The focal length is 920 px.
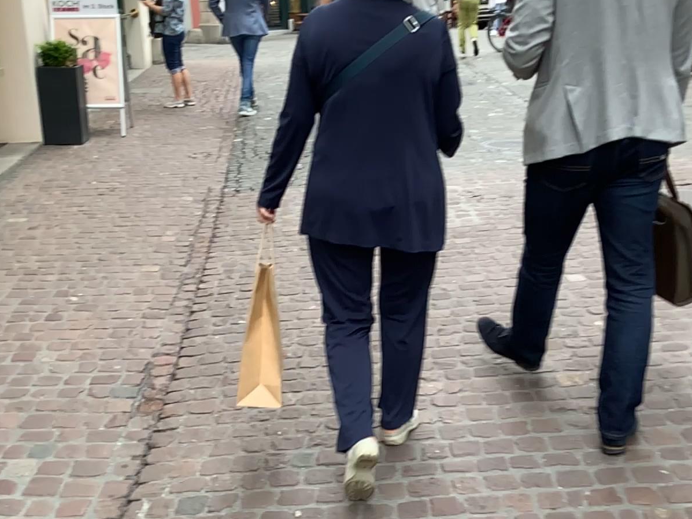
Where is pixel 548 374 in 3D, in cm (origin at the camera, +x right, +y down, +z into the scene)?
(71, 41, 324)

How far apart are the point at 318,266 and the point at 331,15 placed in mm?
683

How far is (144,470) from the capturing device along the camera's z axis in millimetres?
2889

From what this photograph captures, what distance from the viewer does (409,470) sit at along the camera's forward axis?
2.76 m

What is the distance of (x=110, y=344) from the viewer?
388 centimetres

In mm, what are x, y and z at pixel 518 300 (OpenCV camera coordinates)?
(575, 139, 3080)

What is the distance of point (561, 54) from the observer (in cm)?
247

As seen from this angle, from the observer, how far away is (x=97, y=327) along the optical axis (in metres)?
4.07

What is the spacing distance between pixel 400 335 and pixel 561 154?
696 millimetres

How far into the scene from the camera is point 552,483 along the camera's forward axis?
2.61m

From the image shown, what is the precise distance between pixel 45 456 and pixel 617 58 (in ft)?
7.00

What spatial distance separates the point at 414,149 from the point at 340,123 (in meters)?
0.21

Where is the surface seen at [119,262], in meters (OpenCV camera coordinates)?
(-1.21, 0.01, 4.93)

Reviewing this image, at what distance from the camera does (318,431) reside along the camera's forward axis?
3065 millimetres

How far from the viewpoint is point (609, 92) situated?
2.50 metres

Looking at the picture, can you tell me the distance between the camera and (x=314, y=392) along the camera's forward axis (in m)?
3.41
